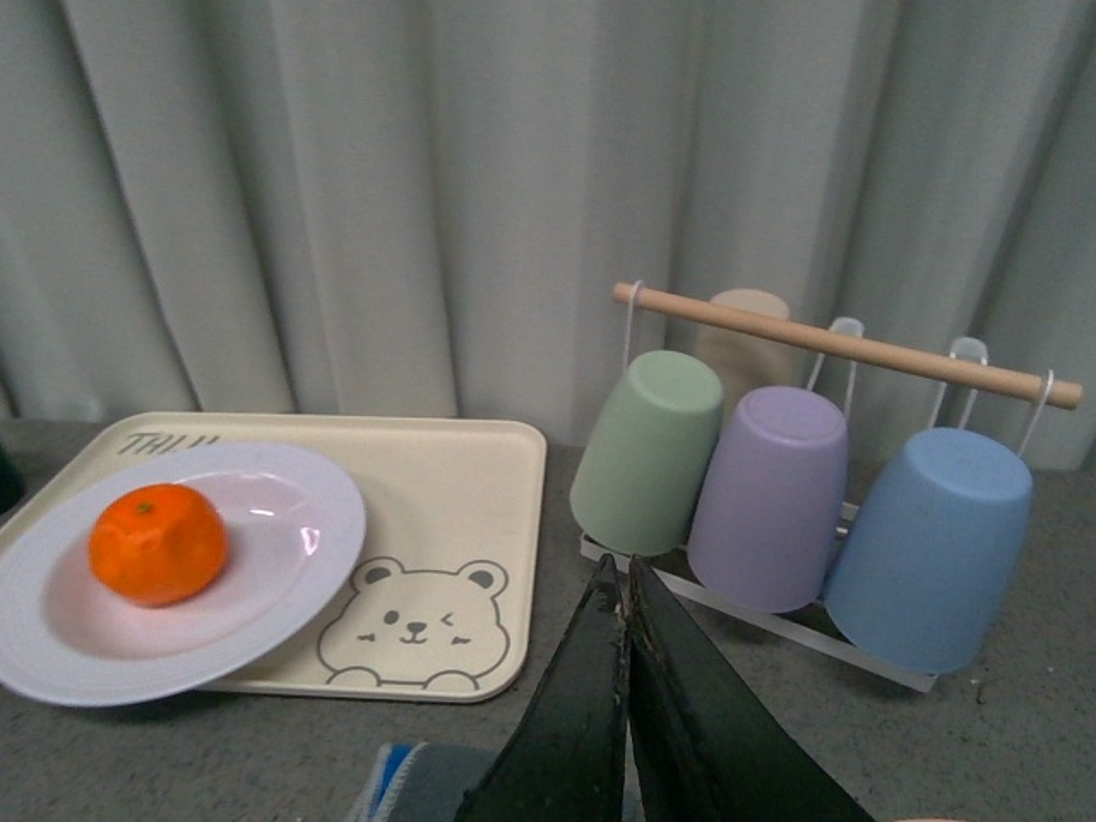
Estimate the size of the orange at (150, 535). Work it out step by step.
Physical size ≈ 7.4 cm
Endpoints: (129, 492), (183, 599)
Size in pixels = √((183 − 129)² + (599 − 492)²) = 120 px
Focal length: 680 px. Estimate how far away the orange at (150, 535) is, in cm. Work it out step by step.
Depth = focal length × physical size ÷ size in pixels = 680 × 7.4 ÷ 120 = 41.9 cm
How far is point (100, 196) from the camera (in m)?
0.490
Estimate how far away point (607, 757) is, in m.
0.064
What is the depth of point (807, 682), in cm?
39.0
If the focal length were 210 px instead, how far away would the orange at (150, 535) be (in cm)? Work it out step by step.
Depth = focal length × physical size ÷ size in pixels = 210 × 7.4 ÷ 120 = 12.9 cm
